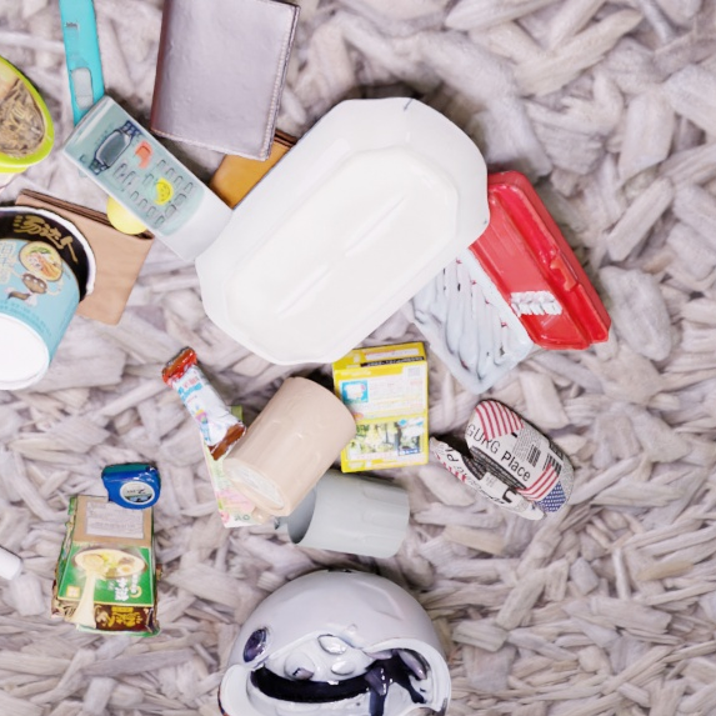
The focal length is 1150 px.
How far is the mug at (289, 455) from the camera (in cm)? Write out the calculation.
Edges: (331, 390), (245, 495)
Actual size ≈ 12.7 cm
Size in pixels = √((331 - 245)² + (495 - 390)²) = 136 px
Distance = focal length · actual size / size in pixels = 1150 · 12.7 / 136 = 107.4 cm
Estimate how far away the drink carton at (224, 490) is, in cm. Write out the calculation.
Edges: (232, 406), (254, 525)
Actual size ≈ 11.9 cm
Size in pixels = √((254 - 232)² + (525 - 406)²) = 121 px
Distance = focal length · actual size / size in pixels = 1150 · 11.9 / 121 = 113.1 cm
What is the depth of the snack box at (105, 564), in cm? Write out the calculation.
Edges: (102, 496), (102, 632)
Actual size ≈ 14.0 cm
Size in pixels = 632 - 496 = 136 px
Distance = focal length · actual size / size in pixels = 1150 · 14.0 / 136 = 118.4 cm
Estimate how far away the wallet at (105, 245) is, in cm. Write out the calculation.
Edges: (16, 202), (147, 256)
Actual size ≈ 11.9 cm
Size in pixels = √((147 - 16)² + (256 - 202)²) = 142 px
Distance = focal length · actual size / size in pixels = 1150 · 11.9 / 142 = 96.4 cm
